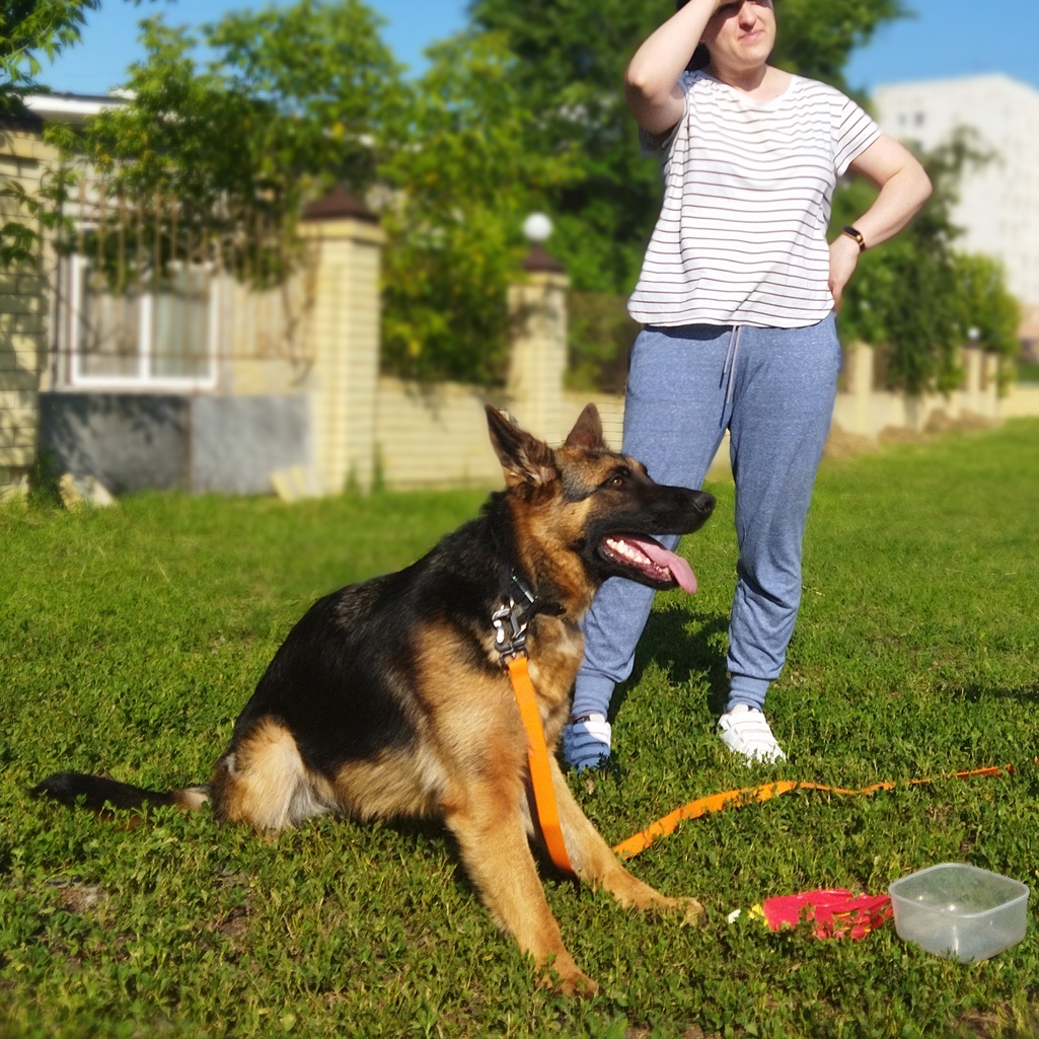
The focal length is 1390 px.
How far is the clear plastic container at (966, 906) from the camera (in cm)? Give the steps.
Edges: (889, 891), (1026, 929)
Physical size ≈ 29.6 cm
Size in pixels = sqrt((1026 - 889)^2 + (929 - 891)^2) = 142 px
Depth = focal length * physical size / size in pixels = 1390 * 29.6 / 142 = 289.7 cm
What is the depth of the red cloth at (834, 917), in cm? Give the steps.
Edges: (760, 910), (893, 913)
Physical size ≈ 29.0 cm
Size in pixels = sqrt((893 - 760)^2 + (913 - 910)^2) = 133 px
Depth = focal length * physical size / size in pixels = 1390 * 29.0 / 133 = 303.1 cm
